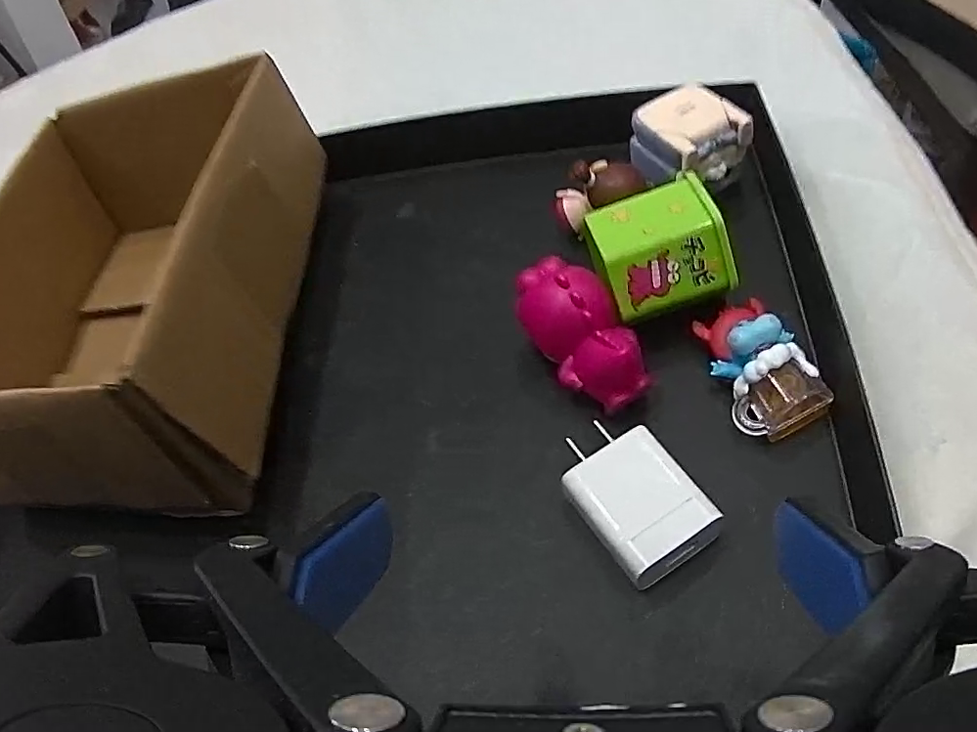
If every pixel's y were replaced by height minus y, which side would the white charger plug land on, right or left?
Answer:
Right
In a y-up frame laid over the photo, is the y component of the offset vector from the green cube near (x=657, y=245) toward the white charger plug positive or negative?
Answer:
Negative
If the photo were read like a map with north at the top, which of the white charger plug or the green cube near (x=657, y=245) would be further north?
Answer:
The green cube
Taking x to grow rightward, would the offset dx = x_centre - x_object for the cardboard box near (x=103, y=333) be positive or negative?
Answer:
Positive
